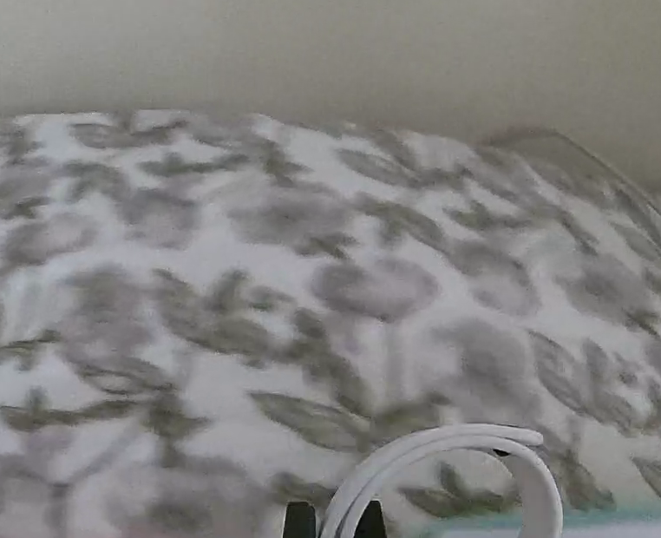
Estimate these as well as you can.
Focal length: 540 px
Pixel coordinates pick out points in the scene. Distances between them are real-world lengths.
The segment joining point (456, 422) and point (621, 79) has a length of 33.0cm.
Between point (262, 178) and point (42, 429), the one lying at greater depth is point (262, 178).
Straight-line distance, point (42, 429) to point (342, 394): 15.3cm.
The direct distance between point (262, 178) and point (286, 108) works out to 10.1cm.
In the comparison between point (286, 108) and point (342, 394), the closer to the camera is point (342, 394).
Looking at point (621, 79) and point (154, 517), the camera sits closer to point (154, 517).
Point (456, 422) sits 25.3cm from the camera.
